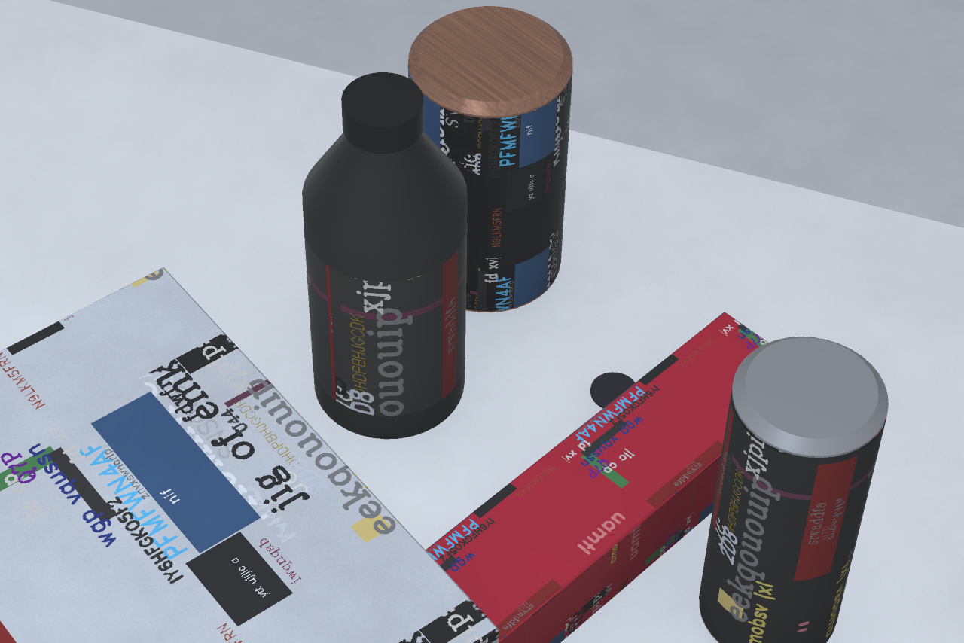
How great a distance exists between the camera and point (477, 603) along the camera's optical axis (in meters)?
0.787

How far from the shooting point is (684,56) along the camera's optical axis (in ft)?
6.641

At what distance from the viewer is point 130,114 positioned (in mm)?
1014

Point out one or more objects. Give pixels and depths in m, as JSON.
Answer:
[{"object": "coin", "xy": [609, 387], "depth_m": 0.904}]

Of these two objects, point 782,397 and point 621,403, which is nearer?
point 782,397

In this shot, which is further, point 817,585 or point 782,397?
point 817,585

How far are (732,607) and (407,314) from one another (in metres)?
0.166

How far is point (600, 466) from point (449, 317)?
0.275ft

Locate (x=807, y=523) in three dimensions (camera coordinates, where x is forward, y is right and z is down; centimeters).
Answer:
(74.5, 11.2, 7.0)

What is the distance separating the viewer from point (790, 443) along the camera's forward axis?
0.718 m

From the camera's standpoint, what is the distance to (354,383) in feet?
2.834

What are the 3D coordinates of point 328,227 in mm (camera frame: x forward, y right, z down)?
(808, -57, -35)

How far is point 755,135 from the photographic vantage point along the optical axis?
1.954 meters

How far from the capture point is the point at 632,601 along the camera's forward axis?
2.737 ft

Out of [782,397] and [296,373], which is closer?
[782,397]

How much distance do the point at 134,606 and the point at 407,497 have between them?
0.146m

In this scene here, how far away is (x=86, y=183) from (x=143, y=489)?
0.235 metres

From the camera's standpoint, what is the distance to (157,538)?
0.777 metres
